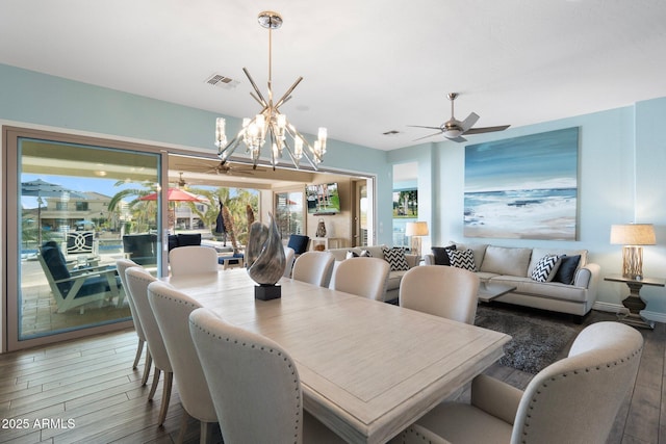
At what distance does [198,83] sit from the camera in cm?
330

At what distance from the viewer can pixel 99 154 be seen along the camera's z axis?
3535mm

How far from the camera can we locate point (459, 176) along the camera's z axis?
18.6 feet

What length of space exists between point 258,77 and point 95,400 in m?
2.95

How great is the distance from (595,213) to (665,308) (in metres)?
1.32

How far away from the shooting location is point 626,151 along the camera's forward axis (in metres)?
4.08

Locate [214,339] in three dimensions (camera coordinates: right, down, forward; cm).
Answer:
(-32, 32, 85)

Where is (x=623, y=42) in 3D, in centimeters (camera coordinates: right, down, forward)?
(232, -144, 254)

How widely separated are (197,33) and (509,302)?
459 cm

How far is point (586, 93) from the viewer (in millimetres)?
3594

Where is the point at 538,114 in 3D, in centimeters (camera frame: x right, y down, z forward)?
(281, -147, 435)

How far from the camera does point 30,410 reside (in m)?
2.05

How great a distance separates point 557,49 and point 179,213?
9.49 m

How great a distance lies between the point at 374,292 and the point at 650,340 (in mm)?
3222

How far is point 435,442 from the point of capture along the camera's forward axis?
0.97m

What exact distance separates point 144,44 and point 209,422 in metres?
2.76

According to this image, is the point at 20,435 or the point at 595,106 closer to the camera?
the point at 20,435

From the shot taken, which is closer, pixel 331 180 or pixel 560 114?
pixel 560 114

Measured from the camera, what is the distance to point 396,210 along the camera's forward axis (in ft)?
30.1

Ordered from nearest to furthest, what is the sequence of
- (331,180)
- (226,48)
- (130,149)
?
(226,48), (130,149), (331,180)

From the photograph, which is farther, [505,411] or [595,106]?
[595,106]

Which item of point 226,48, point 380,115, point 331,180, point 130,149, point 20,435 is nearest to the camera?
point 20,435

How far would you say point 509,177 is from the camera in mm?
4969
